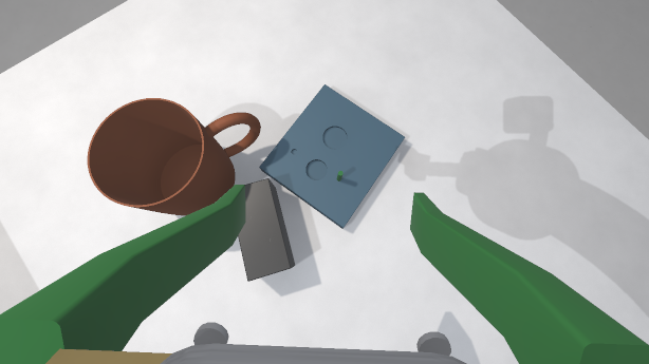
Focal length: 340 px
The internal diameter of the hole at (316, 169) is 0.8 inches.
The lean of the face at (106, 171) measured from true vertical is 0 degrees.
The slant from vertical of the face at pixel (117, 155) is 1 degree.
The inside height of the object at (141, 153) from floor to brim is 4.2 inches.
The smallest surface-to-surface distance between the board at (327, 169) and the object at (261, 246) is 0.2 inches.
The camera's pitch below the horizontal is 79 degrees.
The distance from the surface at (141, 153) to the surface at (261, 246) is 5.5 inches.
